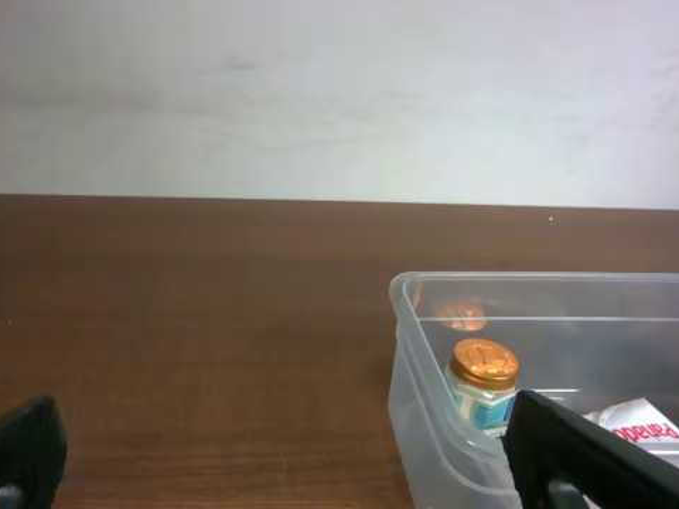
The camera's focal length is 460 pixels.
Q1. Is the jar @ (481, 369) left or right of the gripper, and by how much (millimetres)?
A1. right 111 mm

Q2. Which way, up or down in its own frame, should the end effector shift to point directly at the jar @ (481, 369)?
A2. down

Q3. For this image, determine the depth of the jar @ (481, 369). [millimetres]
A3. 265 mm

